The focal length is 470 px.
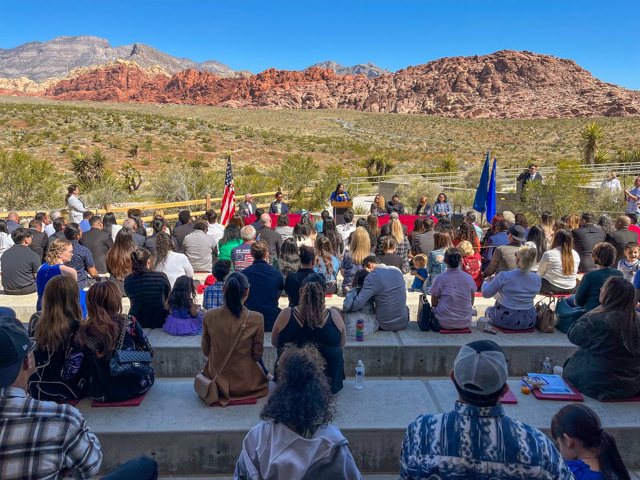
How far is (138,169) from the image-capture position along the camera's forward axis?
107 ft

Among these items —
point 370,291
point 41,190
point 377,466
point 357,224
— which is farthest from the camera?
point 41,190

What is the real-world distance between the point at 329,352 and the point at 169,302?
7.34ft

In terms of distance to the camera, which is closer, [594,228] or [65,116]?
[594,228]

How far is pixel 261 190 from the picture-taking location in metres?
22.4

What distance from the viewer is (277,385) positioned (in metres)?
2.22

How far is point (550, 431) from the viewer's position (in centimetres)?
367

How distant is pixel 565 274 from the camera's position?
641 cm

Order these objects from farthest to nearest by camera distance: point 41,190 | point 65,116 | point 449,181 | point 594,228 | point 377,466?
point 65,116
point 449,181
point 41,190
point 594,228
point 377,466

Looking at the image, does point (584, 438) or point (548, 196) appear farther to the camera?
point (548, 196)

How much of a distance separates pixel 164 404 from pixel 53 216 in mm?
6937

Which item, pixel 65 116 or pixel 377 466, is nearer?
pixel 377 466

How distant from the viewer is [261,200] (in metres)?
21.2

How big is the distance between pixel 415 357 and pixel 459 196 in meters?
17.8

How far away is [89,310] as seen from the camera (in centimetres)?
366

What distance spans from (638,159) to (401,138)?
126 ft

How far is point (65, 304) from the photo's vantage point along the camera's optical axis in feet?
11.9

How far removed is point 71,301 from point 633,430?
14.6ft

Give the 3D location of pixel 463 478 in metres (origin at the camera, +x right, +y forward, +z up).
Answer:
(0.63, 2.07, -1.05)

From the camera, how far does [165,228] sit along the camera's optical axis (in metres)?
8.62

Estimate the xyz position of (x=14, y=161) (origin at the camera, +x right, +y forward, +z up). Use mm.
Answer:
(-11733, 18047, 3003)

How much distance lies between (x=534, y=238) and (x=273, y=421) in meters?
6.26

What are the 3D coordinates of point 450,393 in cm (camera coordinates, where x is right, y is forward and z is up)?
(118, 425, -139)
